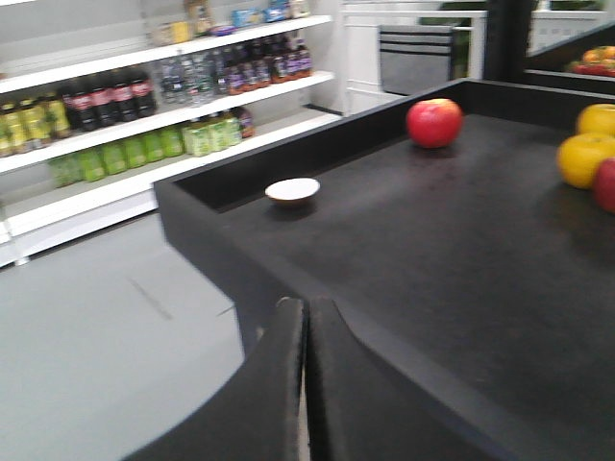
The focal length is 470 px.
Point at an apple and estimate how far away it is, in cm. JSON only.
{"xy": [434, 120], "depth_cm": 84.7}
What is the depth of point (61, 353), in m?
1.570
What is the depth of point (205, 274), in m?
0.639
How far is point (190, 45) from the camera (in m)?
2.363
